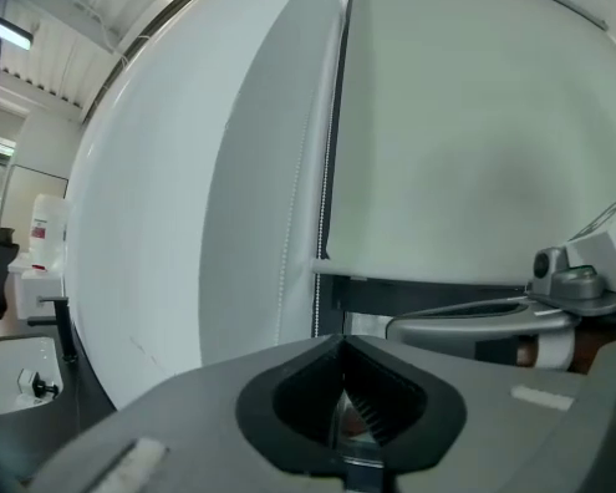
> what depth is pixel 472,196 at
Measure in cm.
21.5 centimetres.
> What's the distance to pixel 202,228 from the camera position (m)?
0.128 metres.
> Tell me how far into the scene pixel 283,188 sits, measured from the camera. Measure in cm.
21.5 centimetres.
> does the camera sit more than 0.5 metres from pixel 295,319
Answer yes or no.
No.
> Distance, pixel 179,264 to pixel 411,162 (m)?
0.326 metres.
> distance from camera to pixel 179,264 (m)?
0.136 metres.
